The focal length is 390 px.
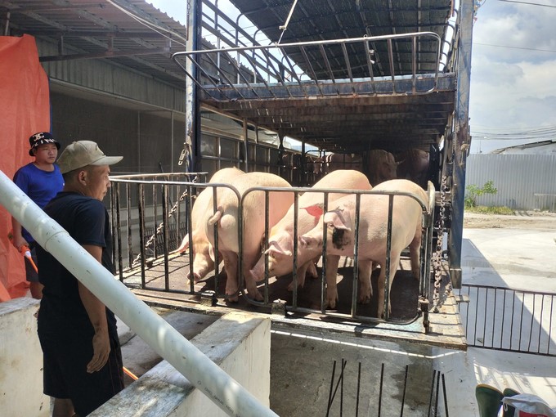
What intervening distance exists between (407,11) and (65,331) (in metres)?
6.97

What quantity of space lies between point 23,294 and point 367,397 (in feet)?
17.2

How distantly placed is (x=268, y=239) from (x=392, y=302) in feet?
4.90

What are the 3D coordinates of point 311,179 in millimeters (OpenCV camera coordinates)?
(937, -821, 11039)

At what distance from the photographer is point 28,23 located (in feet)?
22.4

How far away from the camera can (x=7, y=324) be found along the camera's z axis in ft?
9.29

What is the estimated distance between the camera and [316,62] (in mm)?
8938

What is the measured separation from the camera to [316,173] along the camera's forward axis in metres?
11.3

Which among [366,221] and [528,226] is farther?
[528,226]

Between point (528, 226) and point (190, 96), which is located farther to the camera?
point (528, 226)

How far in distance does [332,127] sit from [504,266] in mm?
7555

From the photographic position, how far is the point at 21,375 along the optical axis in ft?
9.61

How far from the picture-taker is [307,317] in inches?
131

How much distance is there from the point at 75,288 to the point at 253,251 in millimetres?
1840

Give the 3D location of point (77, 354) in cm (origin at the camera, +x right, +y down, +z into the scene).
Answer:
(-122, 89, 237)

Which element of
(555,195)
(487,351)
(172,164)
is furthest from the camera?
(555,195)

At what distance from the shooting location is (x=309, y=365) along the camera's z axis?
4.98 m

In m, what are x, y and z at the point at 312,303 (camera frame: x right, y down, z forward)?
(0.36, 0.98, 4.04)

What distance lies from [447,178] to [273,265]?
3.03 m

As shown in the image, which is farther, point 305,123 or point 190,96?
point 305,123

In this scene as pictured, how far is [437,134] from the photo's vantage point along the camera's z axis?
8.45 m

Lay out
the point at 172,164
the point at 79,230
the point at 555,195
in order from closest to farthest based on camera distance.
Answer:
1. the point at 79,230
2. the point at 172,164
3. the point at 555,195

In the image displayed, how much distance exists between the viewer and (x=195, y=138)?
6.02m
